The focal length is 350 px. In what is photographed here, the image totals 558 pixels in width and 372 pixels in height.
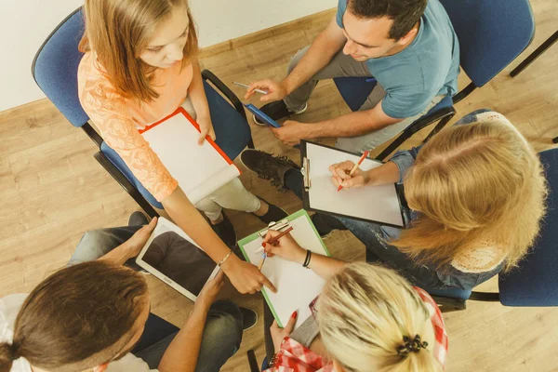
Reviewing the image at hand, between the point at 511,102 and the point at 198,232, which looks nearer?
the point at 198,232

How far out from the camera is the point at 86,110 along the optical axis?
3.78ft

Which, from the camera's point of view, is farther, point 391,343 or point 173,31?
point 173,31

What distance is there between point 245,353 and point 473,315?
122cm

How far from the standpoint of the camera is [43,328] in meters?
0.83

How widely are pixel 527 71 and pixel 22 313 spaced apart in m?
2.92

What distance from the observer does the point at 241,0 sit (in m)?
2.01

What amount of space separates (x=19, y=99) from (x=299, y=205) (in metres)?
1.75

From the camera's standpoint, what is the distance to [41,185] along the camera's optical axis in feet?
6.66

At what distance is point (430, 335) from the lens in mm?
901

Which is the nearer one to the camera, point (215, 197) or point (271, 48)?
point (215, 197)

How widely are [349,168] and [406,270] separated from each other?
452mm

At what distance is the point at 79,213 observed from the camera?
199 centimetres

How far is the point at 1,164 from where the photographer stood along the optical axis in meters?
2.06

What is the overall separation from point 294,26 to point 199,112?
1235mm

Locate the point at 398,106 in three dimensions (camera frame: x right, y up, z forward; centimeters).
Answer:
(48, 32, 143)

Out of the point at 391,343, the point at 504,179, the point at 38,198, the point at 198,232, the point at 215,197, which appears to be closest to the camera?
the point at 391,343

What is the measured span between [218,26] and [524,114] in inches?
78.9

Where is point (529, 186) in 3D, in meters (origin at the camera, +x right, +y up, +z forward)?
(0.72, 0.00, 1.02)

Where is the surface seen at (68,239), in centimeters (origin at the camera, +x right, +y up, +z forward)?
(-116, -29, 195)

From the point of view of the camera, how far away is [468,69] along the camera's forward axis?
1.60 metres

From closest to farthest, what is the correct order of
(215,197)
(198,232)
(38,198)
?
1. (198,232)
2. (215,197)
3. (38,198)

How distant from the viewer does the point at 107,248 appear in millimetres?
1373
